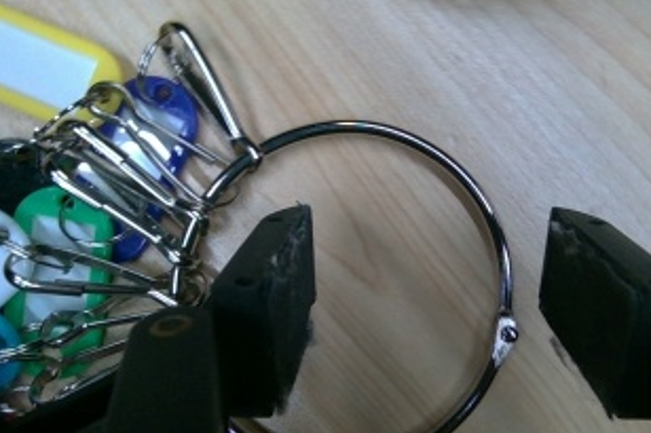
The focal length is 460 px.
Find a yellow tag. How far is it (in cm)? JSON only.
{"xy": [24, 62], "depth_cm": 10.6}
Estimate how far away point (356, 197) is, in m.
0.118
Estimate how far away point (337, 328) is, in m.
0.119
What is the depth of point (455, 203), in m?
0.120
